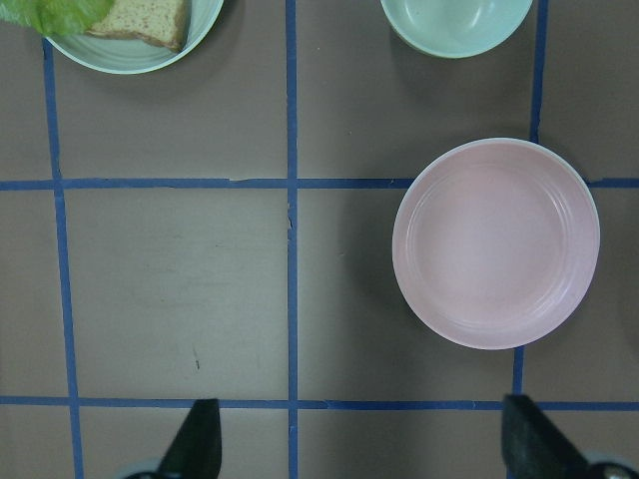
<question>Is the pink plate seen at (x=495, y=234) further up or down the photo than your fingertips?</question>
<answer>Up.</answer>
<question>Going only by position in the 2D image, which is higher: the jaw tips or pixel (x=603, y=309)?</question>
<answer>Pixel (x=603, y=309).</answer>
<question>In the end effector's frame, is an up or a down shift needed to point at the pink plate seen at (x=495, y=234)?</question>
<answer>Up.</answer>
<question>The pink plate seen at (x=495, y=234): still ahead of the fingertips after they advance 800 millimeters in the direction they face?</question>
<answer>No.</answer>
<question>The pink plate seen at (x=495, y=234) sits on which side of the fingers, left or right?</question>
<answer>right</answer>
